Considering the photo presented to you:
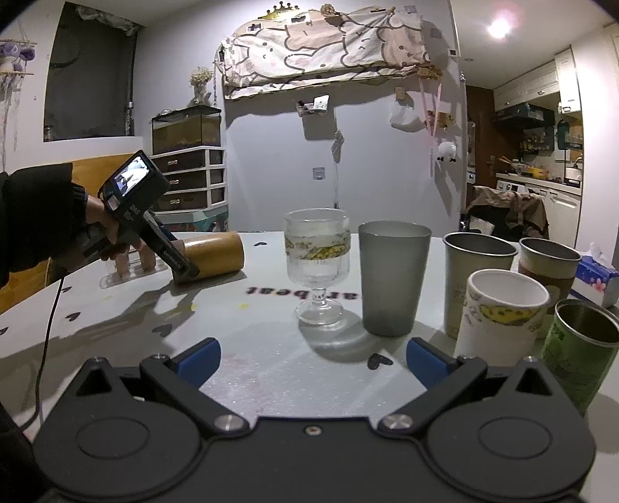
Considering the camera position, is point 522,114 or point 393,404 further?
point 522,114

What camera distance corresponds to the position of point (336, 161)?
1.221m

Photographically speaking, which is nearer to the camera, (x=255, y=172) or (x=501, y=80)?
(x=255, y=172)

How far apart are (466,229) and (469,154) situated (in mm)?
2234

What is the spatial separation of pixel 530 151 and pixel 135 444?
12.048 ft

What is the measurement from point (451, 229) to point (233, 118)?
3.800ft

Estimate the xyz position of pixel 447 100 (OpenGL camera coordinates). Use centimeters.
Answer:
(57.3, 73.2, -100.4)

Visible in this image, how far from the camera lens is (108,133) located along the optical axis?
114.6 cm

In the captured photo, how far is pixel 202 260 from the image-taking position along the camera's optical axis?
42.9 centimetres

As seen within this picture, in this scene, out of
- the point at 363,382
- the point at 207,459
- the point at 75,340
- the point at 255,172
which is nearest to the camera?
the point at 207,459

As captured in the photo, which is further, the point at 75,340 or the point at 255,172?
the point at 255,172

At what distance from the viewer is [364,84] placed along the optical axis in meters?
1.064

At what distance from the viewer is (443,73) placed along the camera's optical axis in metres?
0.956

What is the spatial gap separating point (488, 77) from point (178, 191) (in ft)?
10.032

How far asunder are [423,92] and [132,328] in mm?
1295

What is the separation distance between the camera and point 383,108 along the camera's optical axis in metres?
1.089

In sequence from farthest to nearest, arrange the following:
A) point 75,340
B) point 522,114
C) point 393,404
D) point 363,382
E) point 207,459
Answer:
point 522,114, point 75,340, point 363,382, point 393,404, point 207,459

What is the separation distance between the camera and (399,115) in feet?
3.560

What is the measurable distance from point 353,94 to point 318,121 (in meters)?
0.200

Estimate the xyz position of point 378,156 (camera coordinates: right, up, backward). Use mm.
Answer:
(273, 490, -1175)

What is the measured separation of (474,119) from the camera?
265.0 cm

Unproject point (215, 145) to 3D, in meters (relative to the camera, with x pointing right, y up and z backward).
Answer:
(-0.473, 0.583, -1.213)

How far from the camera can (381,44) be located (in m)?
0.951
